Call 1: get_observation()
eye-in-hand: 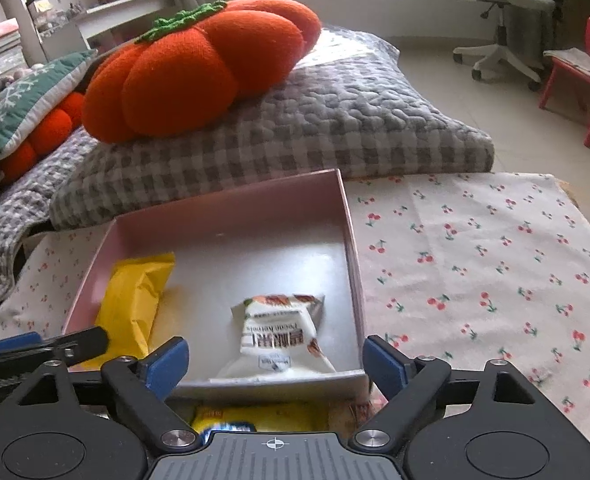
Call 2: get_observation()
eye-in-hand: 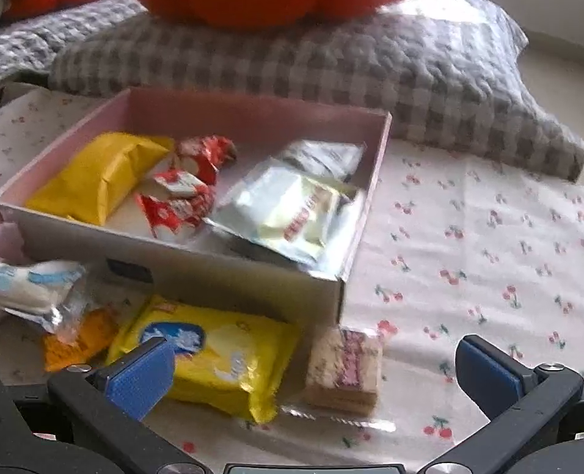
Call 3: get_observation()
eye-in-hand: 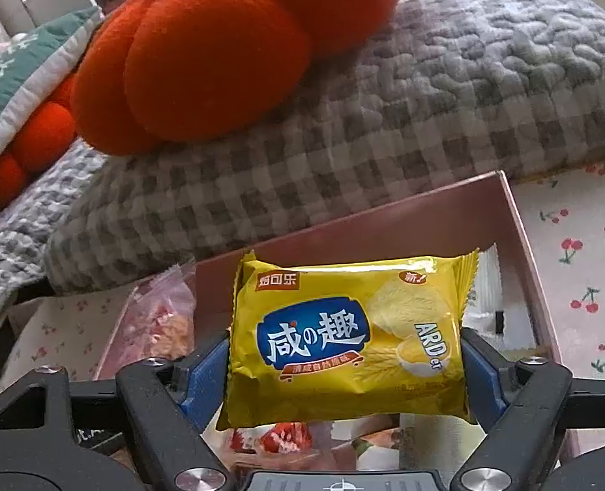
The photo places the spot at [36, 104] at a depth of 63.7 centimeters.
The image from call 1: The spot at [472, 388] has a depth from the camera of 7.6 centimeters.
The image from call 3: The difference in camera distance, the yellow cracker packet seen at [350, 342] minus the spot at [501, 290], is -8.0 centimeters.
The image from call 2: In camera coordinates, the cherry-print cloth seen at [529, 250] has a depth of 30.0 centimeters.
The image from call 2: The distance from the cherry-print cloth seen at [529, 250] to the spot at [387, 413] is 17.3 centimeters.
